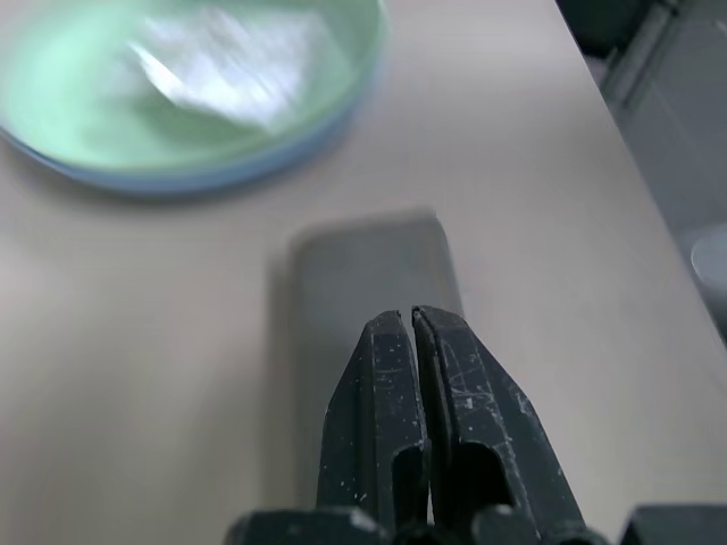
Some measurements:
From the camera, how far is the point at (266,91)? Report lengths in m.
around 0.200 m
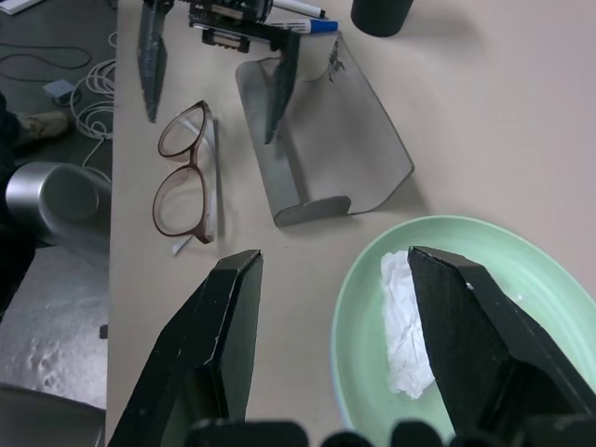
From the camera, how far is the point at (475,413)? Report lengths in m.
around 0.063 m
